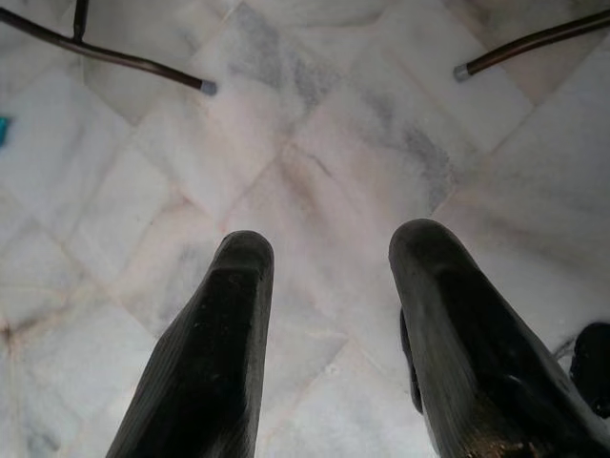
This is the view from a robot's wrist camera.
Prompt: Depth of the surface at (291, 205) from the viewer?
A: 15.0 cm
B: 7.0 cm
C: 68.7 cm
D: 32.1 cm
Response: C: 68.7 cm

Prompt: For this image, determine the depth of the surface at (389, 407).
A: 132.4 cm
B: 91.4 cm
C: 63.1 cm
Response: C: 63.1 cm

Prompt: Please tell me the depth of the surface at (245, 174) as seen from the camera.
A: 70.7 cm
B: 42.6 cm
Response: A: 70.7 cm

